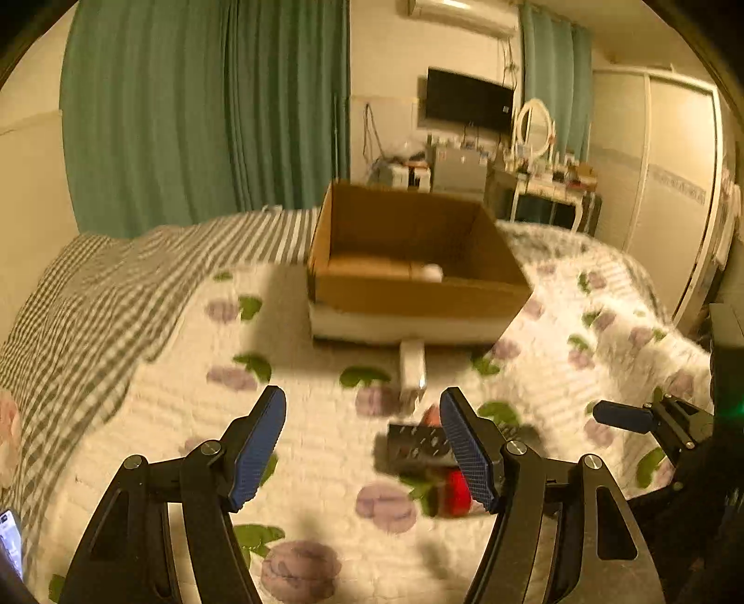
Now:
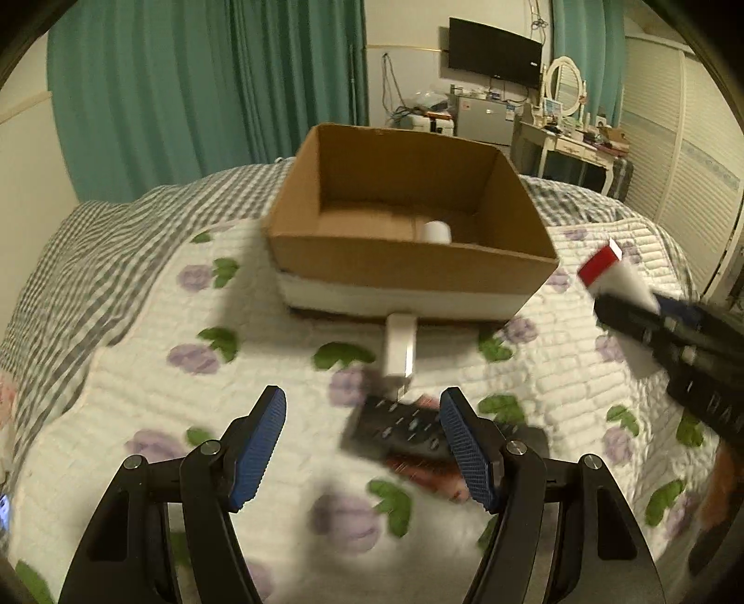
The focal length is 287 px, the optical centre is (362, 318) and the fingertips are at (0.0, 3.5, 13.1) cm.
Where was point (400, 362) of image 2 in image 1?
[413, 376]
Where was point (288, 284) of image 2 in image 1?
[315, 316]
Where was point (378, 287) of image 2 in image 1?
[391, 317]
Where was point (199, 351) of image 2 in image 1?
[236, 373]
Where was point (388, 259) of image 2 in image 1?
[401, 295]
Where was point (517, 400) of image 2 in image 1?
[509, 404]
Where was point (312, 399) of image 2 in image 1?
[342, 413]
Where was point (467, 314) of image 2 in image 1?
[461, 338]
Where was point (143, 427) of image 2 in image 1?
[193, 435]
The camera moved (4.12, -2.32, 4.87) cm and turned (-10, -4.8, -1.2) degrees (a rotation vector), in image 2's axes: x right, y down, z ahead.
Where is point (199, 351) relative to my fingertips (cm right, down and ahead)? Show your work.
In image 1: (236, 373)
Lens distortion: too large to triangulate
Depth: about 21.8 cm
Right of the camera: about -14.1 cm
Down from the camera: about 2.9 cm
Offset = (right, down, depth) - fingertips = (-14.1, 2.9, 21.8) - (0.0, 3.5, 13.1) = (-14.1, -0.6, 8.7) cm
Would the fingertips close on that exact spot? no
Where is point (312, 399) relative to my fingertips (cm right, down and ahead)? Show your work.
In image 1: (342, 413)
Lens distortion: small
Without the rotation = (342, 413) rotated by (10, 4.8, 1.2) degrees = (365, 360)
Parallax in x = 365 - 312 = 53 px
Pixels from centre = 365 - 362 = 3 px
Depth = (focal length * move right - pixels from centre * move ahead) / parallax = (287 * 4.12 - 3 * 4.87) / 53 = (1182.44 - 14.61) / 53 = 1167.83 / 53 = 22.0 cm
Right of the camera: about -4.0 cm
Down from the camera: about 6.6 cm
Offset = (right, down, depth) - fingertips = (-4.0, 6.6, 22.0) - (0.0, 3.5, 13.1) = (-4.0, 3.1, 8.9) cm
Would the fingertips close on that exact spot? no
